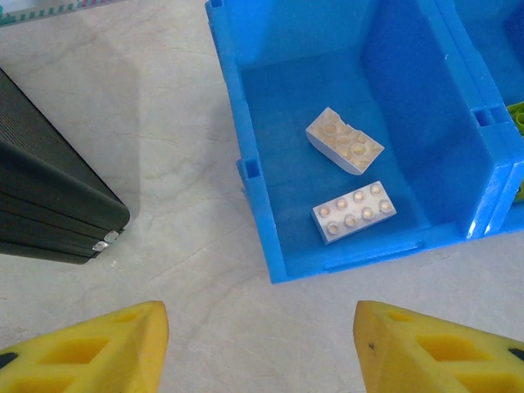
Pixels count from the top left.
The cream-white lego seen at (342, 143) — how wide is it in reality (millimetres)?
~34 mm

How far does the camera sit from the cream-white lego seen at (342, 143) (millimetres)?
~286 mm

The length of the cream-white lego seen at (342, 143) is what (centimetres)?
~6.3 cm

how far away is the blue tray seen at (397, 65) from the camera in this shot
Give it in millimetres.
~272 mm

